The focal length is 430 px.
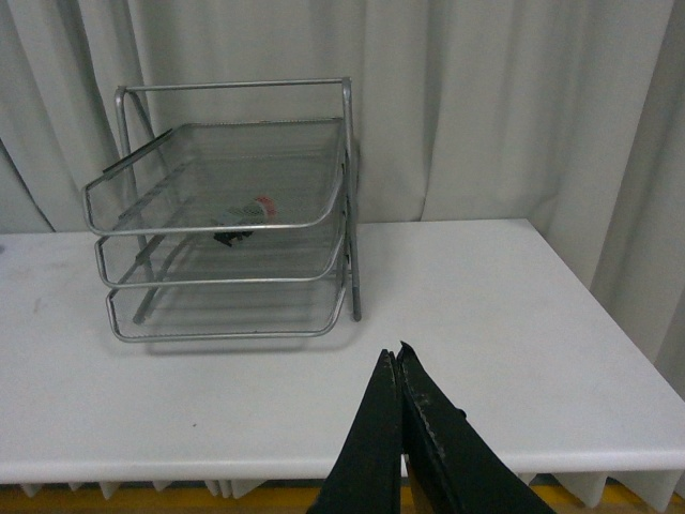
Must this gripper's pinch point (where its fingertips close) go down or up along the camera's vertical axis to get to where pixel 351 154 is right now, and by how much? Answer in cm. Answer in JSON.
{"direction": "up", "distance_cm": 14.6}

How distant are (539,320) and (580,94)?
13.73 inches

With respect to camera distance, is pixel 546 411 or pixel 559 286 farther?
pixel 559 286

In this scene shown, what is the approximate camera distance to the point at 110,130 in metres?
0.681

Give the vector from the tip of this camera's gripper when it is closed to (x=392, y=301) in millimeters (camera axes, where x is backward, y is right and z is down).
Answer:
(-465, 57, 29)

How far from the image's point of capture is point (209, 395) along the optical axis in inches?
17.10

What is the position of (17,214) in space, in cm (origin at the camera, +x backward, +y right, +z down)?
(-77.0, -59.4, -8.7)

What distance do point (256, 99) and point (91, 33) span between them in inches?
9.12

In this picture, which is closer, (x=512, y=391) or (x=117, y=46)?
(x=512, y=391)

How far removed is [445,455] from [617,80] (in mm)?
680

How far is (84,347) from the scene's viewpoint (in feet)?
1.645

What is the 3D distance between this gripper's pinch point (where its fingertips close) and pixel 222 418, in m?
0.358

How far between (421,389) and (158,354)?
1.541 ft

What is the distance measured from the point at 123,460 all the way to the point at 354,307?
28.8 centimetres

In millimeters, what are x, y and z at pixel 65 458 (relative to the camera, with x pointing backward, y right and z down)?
(-379, -249, 177)

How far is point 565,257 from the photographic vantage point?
0.708 m

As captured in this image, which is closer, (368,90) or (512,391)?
(512,391)

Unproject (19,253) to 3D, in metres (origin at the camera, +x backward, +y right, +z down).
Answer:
(-0.717, -0.549, -0.015)

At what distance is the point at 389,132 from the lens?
0.666 meters

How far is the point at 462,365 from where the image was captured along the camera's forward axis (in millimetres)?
463

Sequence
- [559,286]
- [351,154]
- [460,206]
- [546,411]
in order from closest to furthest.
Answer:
[546,411] → [351,154] → [559,286] → [460,206]

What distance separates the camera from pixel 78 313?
0.561 meters

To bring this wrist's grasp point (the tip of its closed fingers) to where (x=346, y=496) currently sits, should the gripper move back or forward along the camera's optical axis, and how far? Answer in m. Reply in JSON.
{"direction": "back", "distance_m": 0.040}

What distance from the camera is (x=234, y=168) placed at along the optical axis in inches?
26.82

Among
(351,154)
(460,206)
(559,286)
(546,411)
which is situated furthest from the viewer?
(460,206)

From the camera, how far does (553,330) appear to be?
506mm

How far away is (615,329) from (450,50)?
1.399ft
